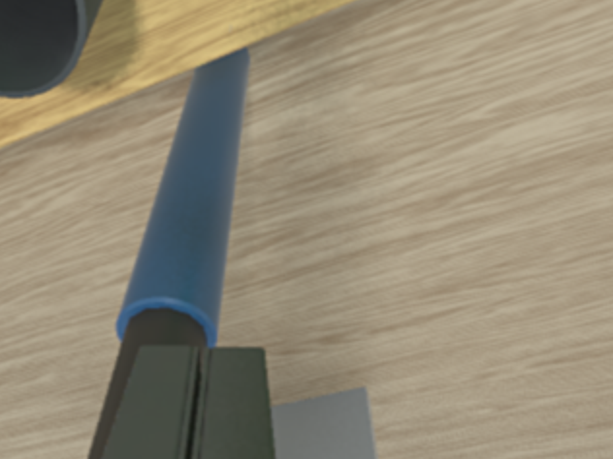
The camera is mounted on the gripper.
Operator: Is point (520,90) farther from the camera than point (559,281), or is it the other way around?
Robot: Point (559,281)
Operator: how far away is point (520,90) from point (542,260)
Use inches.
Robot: 16.7in
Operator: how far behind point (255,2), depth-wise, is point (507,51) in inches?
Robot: 27.2in
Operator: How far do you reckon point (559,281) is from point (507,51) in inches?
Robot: 23.1in
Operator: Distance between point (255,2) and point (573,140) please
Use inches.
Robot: 37.8in
